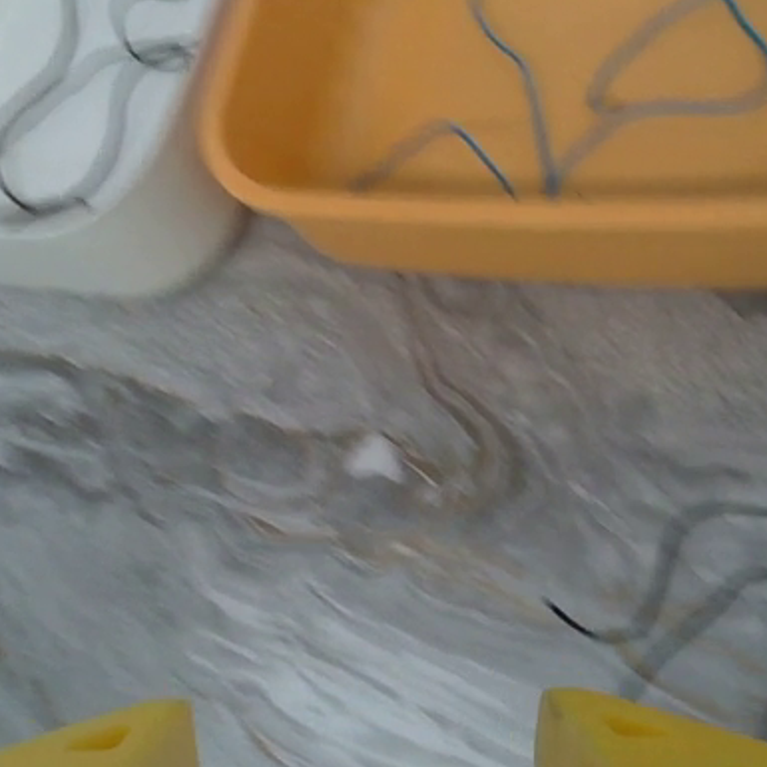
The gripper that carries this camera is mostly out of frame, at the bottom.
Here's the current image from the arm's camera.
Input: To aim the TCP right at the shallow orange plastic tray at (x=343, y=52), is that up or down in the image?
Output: Looks like up.
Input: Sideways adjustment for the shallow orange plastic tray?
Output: Something like 0.006 m left.
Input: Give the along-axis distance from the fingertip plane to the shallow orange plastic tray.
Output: I'd say 0.314 m.
